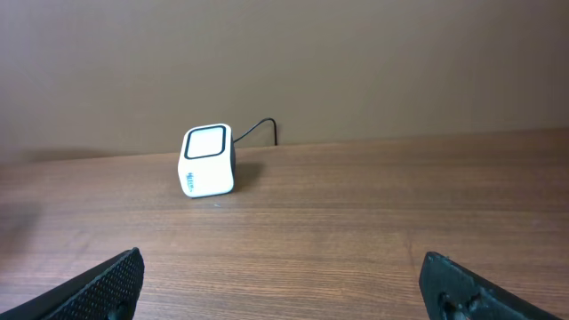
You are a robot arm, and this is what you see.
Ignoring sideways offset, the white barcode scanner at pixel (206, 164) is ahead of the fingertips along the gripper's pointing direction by 14.0 inches.
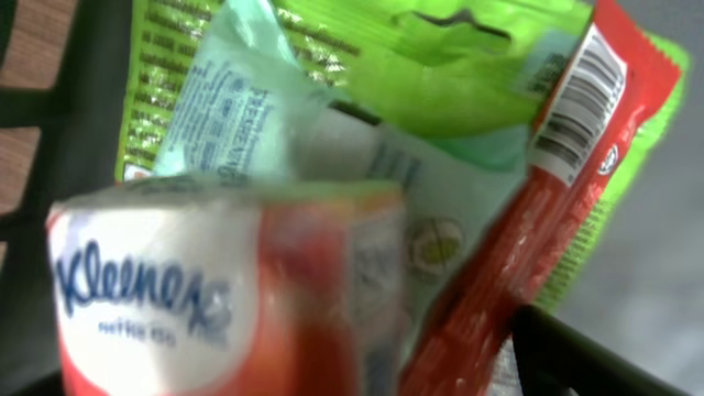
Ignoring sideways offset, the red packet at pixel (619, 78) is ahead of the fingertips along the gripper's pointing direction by 0.8 inches.
